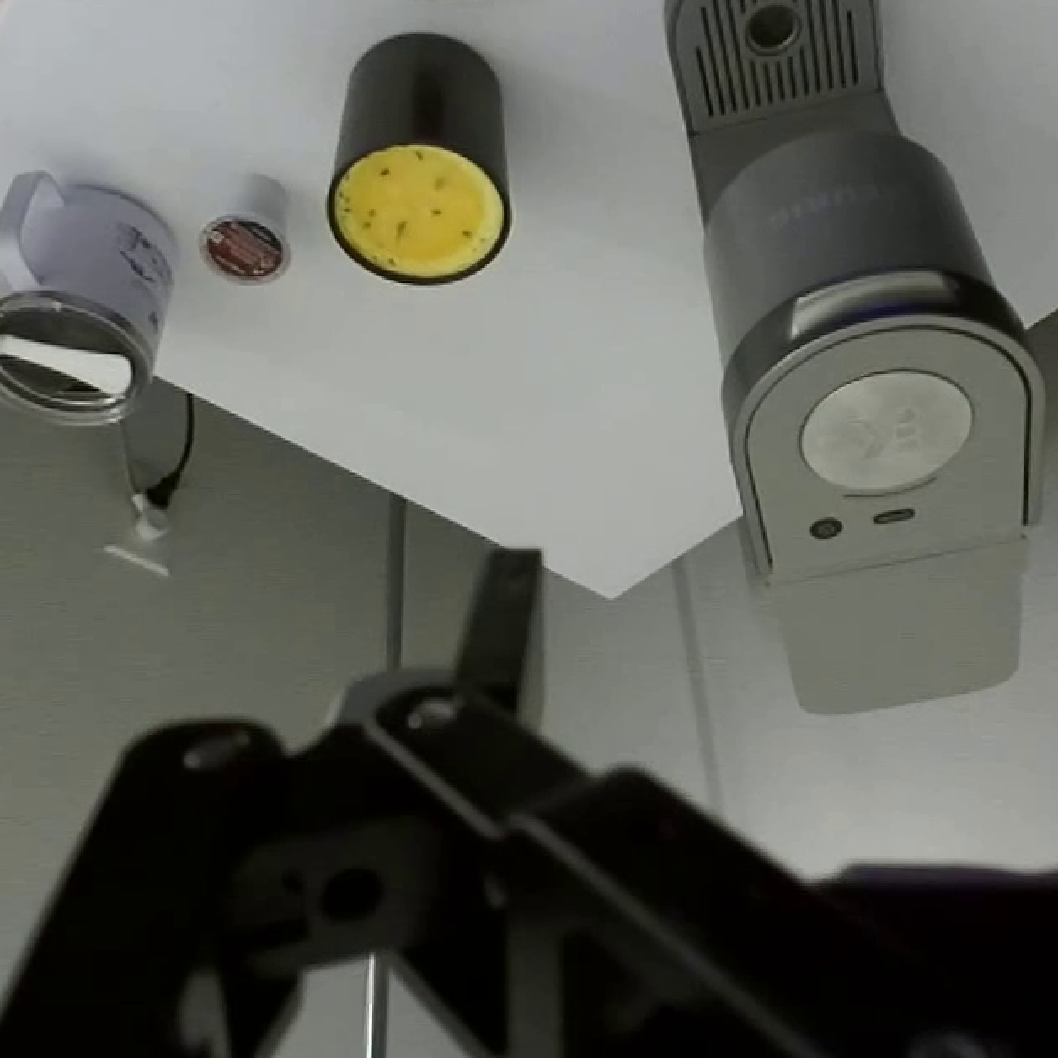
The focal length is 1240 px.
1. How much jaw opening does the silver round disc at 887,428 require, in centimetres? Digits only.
6.1
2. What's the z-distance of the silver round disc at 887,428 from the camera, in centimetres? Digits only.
44.2
